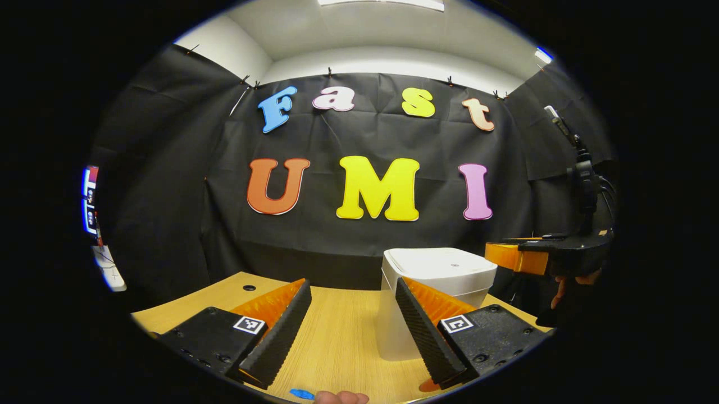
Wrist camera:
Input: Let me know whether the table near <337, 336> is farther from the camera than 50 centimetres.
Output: No
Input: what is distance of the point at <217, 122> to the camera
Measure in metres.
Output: 0.622 metres
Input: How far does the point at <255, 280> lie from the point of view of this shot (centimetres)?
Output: 57.1 centimetres
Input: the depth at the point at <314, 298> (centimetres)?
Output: 52.0 centimetres
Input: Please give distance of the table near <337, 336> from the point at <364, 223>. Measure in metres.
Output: 0.443 metres
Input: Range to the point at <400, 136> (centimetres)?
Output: 69.9 centimetres
